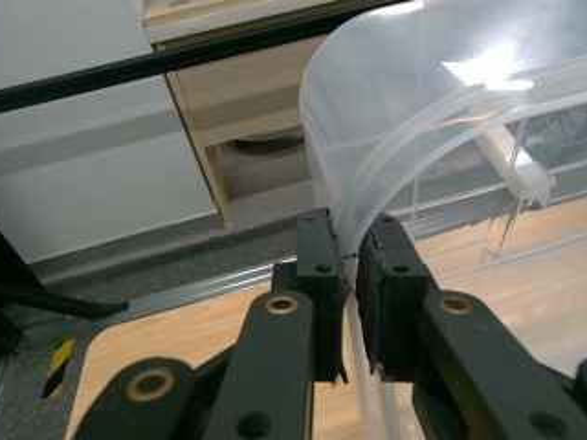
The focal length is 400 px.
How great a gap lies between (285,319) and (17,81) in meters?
1.303

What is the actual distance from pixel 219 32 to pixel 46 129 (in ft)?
1.888

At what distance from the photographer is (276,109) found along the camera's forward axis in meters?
1.311

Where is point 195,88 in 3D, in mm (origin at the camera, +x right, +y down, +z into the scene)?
(-299, -400, 1215)

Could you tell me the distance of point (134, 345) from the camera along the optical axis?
15.97 inches

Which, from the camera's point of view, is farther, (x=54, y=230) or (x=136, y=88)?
(x=54, y=230)

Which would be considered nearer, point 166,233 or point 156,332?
point 156,332

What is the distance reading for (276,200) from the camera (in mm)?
1584

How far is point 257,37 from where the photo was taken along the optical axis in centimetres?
85.7

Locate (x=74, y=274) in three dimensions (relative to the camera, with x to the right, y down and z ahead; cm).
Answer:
(-79.3, 19.6, 145.1)

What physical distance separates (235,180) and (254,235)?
0.391m

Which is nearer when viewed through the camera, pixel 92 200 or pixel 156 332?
pixel 156 332

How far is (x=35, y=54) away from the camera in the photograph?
104.3 centimetres

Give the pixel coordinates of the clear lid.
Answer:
(393, 165)

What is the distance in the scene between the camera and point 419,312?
0.081 m

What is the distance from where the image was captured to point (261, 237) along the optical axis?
143.4 cm

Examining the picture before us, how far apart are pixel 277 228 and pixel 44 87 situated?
840mm

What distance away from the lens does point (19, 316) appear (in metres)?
1.313
